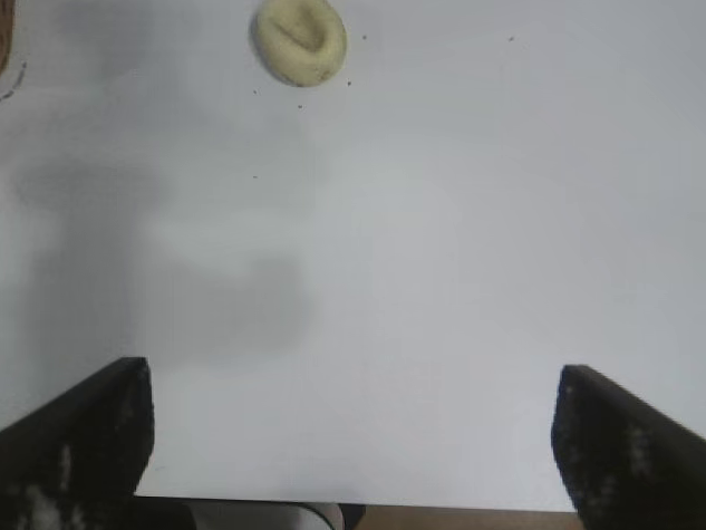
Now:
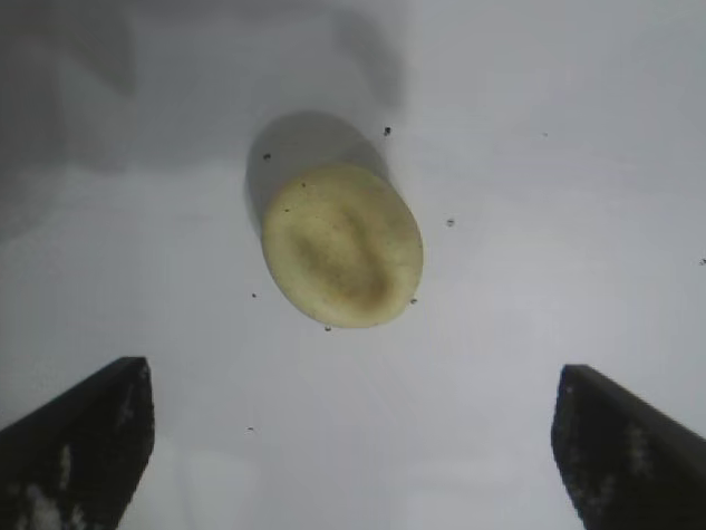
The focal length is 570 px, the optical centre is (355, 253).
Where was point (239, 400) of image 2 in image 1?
[249, 140]
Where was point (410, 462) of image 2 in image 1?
[362, 170]
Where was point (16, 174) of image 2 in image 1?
[123, 23]
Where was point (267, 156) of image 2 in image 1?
out of view
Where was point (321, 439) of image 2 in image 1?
[303, 160]
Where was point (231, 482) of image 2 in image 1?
[247, 198]
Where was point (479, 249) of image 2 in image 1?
[382, 31]
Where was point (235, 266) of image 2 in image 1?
[244, 58]
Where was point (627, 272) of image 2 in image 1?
[468, 34]
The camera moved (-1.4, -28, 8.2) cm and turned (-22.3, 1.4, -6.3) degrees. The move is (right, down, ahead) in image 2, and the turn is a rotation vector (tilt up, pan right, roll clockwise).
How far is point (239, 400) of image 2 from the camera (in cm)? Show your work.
Match in image 1: (249, 140)
Lens distortion: small
With the camera's turn undone = (249, 140) rotated by (22.3, -1.4, 6.3) degrees = (243, -141)
Shift in y = -141 - 400 = -541 px
Pixels from centre = -141 - 253 = -394 px
Depth = (focal length * move down - pixels from centre * move ahead) / shift = (570 * (-28) - (-394) * 8.2) / (-541) = (-15960 - (-3230.8)) / (-541) = -12729.2 / (-541) = 23.5 cm
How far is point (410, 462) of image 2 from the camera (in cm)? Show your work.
Match in image 1: (362, 170)
Lens distortion: small
With the camera's turn undone = (362, 170) rotated by (22.3, -1.4, 6.3) degrees = (372, -83)
Shift in y = -83 - 462 = -545 px
Pixels from centre = -83 - 253 = -336 px
Depth = (focal length * move down - pixels from centre * move ahead) / shift = (570 * (-28) - (-336) * 8.2) / (-545) = (-15960 - (-2755.2)) / (-545) = -13204.8 / (-545) = 24.2 cm
